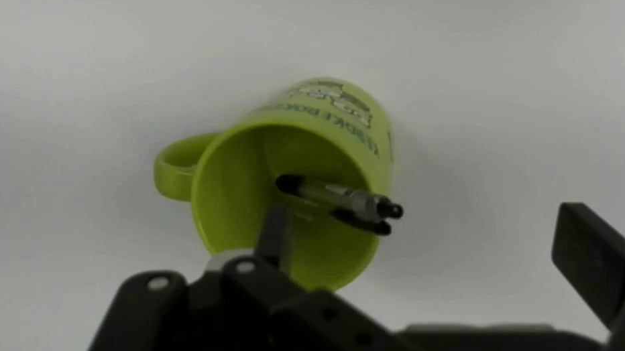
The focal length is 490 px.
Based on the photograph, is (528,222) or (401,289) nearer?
(528,222)

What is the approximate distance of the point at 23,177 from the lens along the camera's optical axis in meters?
0.37

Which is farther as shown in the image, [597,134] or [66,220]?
[66,220]

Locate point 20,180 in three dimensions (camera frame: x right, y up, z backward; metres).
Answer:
(-0.213, -0.003, -0.371)

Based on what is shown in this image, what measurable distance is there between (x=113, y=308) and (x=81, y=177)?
0.28 m

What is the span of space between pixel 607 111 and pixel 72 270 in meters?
0.39

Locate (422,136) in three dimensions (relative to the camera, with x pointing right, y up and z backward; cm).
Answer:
(6.6, 2.3, -29.2)

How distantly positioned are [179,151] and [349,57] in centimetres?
10.9

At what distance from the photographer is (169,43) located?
0.30 meters

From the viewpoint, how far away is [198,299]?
114mm

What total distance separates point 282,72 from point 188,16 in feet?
0.21

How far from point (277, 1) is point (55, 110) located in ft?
0.57

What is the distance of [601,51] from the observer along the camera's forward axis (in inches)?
9.96

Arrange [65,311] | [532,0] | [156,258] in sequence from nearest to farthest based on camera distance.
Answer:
[532,0], [156,258], [65,311]

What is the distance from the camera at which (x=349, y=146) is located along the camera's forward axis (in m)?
0.20

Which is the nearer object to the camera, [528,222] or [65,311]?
[528,222]

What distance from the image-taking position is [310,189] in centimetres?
24.3

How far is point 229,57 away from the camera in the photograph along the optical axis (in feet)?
0.98

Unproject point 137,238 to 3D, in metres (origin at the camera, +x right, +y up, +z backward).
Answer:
(-0.127, -0.046, -0.367)

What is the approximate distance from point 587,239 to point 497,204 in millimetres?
164

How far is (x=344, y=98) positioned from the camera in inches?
10.19

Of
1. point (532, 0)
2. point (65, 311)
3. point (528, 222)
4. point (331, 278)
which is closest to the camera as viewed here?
point (331, 278)

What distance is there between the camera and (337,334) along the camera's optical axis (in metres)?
0.09
